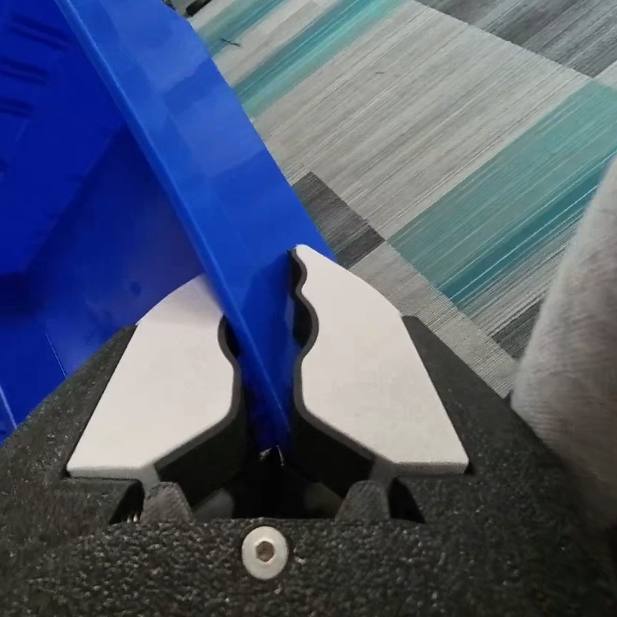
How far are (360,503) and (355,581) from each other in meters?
0.01

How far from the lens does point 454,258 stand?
4.443ft

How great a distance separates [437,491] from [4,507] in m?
0.07

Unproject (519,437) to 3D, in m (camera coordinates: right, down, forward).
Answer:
(0.035, 0.021, 0.073)

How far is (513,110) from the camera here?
1484 mm

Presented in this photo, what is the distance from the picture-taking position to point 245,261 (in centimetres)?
11.3

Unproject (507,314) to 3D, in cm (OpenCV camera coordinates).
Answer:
(58.2, 0.4, 126.2)

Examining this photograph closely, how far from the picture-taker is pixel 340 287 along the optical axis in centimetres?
10.7

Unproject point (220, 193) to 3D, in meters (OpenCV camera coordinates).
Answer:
(-0.029, -0.038, 0.121)

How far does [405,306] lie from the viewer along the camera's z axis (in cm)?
133.8

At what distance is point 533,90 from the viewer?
149.2 cm

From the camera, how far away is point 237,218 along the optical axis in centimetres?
12.2

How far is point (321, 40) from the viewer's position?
1.87 metres

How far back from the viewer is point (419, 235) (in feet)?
4.63

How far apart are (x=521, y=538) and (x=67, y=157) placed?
286mm
